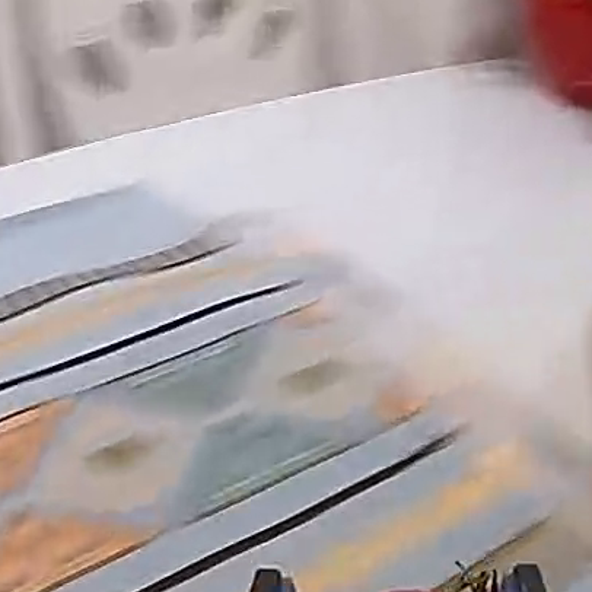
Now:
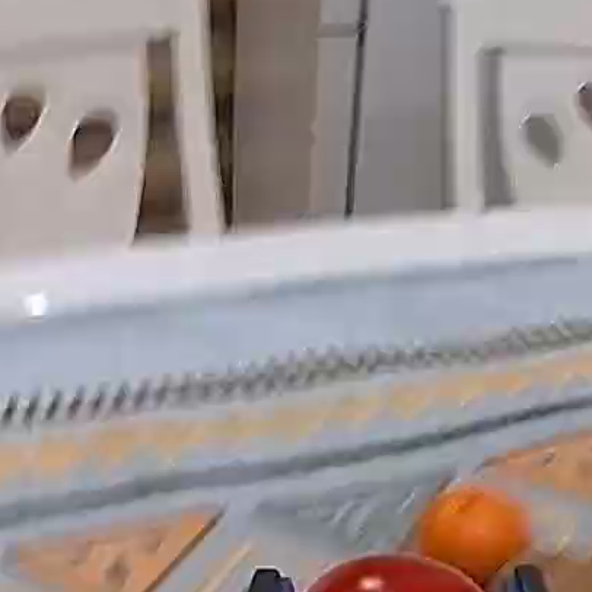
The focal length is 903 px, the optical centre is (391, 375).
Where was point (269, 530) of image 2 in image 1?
out of view
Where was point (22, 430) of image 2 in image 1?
out of view
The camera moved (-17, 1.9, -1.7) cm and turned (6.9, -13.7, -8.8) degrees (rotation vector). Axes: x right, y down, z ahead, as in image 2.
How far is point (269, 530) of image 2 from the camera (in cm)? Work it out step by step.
Match in image 1: out of view, so can't triangulate
Depth: about 34.1 cm
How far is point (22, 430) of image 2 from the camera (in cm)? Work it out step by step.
Match in image 1: out of view, so can't triangulate
Depth: about 37.1 cm
